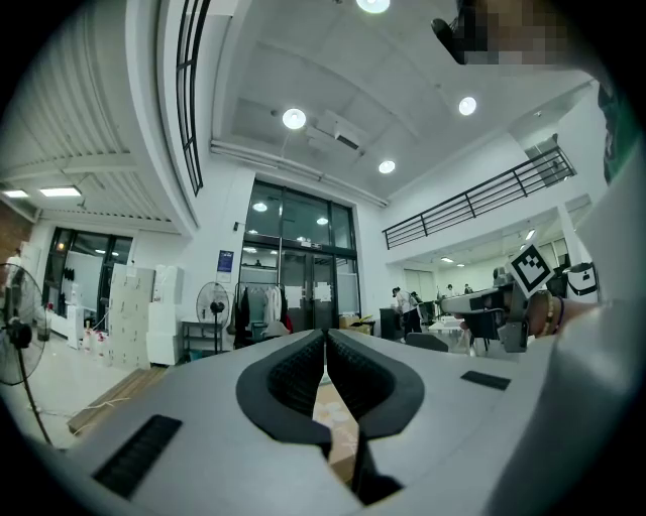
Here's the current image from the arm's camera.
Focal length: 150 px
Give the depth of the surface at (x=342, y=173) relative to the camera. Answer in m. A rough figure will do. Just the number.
5.33
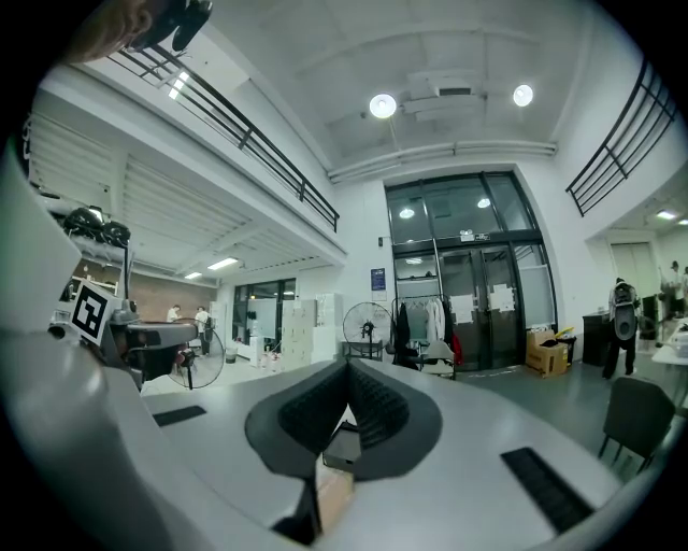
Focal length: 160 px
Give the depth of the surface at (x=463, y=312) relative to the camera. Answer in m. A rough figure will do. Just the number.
2.86
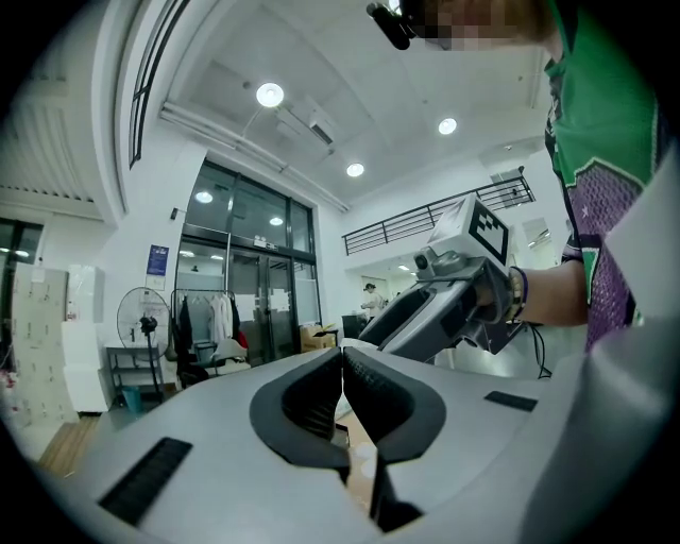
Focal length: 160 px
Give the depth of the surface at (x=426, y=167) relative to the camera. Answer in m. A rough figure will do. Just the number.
4.91
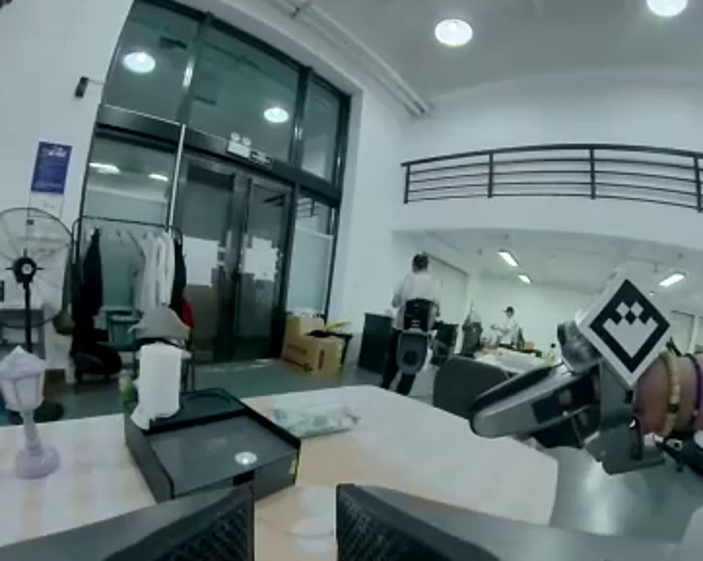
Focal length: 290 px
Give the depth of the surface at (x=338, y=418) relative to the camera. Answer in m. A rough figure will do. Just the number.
0.60
